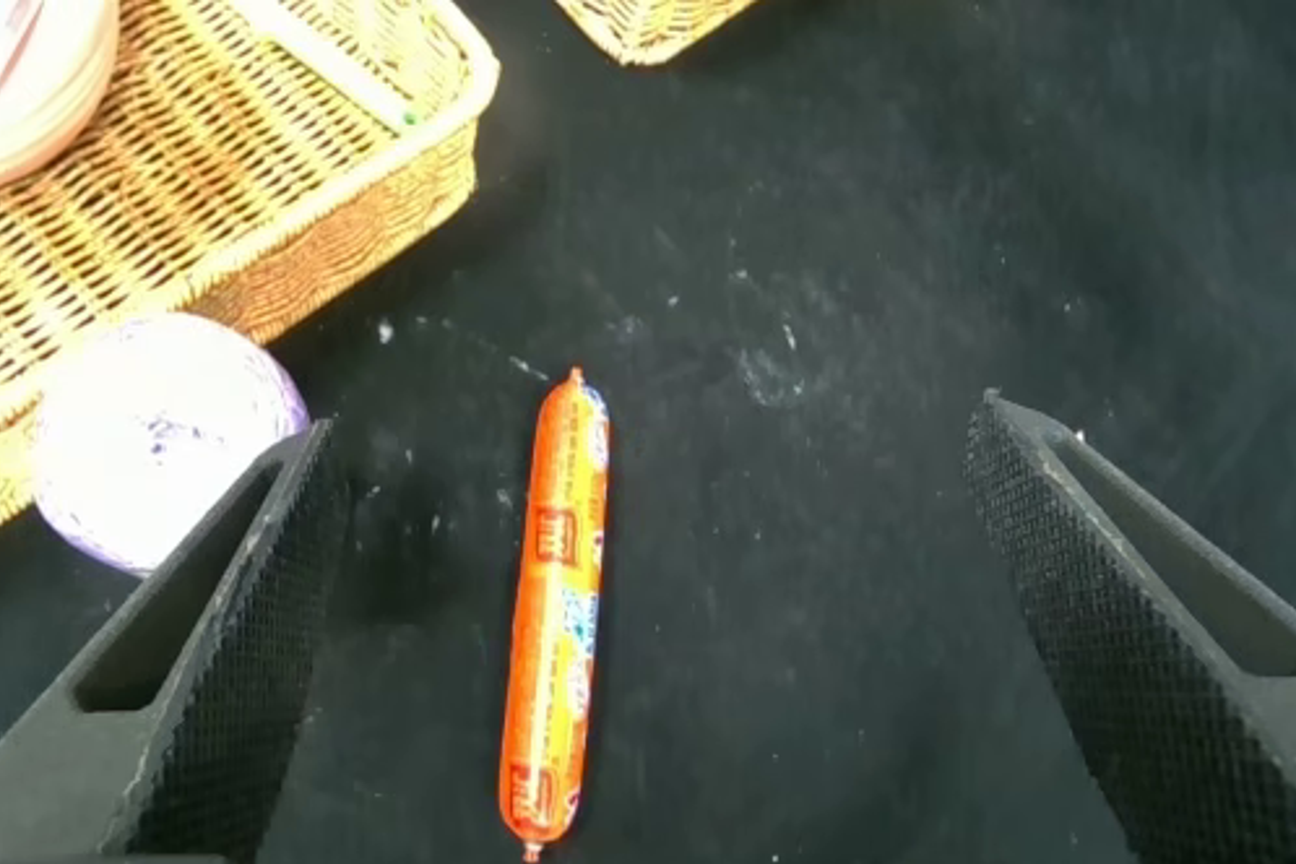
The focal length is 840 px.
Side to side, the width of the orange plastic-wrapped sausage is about 28 mm.
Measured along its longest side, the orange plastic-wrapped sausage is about 177 mm.
